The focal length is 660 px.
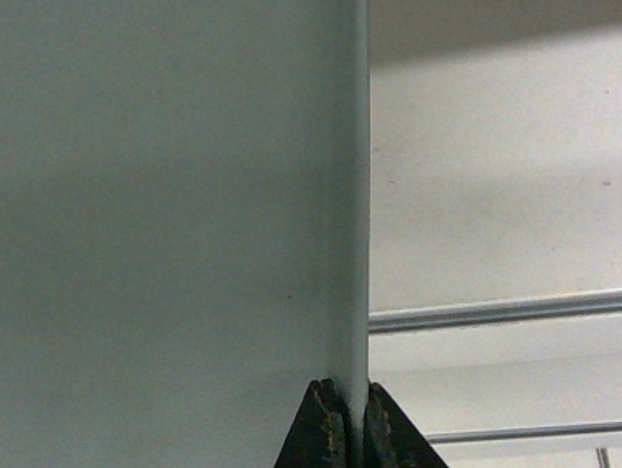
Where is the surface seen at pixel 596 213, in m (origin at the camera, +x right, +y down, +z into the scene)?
(0.116, -0.008, 0.277)

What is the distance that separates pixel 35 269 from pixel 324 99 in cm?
6.4

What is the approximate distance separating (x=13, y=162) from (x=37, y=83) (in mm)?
19

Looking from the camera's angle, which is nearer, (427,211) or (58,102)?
(58,102)

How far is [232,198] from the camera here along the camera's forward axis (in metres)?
0.120

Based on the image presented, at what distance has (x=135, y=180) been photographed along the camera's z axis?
0.126 meters

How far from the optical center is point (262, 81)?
0.422 feet

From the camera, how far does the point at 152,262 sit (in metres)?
0.120

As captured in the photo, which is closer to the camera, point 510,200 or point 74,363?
point 74,363

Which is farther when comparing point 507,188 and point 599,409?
point 599,409

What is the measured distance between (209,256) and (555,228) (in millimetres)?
198

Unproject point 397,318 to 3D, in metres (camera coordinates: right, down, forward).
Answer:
(0.034, 0.035, 0.269)

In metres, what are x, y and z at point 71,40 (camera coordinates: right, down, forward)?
(-0.053, -0.043, 0.144)

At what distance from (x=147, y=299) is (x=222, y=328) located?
0.053 ft

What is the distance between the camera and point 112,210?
0.125 meters

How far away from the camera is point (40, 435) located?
0.112 metres

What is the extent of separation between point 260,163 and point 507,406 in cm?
45.8

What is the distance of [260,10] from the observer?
0.447 ft

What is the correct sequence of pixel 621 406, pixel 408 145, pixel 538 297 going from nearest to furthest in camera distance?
pixel 538 297
pixel 408 145
pixel 621 406

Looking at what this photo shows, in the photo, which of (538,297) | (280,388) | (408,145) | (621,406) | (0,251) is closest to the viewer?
(280,388)

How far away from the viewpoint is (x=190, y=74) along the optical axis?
0.436 ft

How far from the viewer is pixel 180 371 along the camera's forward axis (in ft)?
0.366
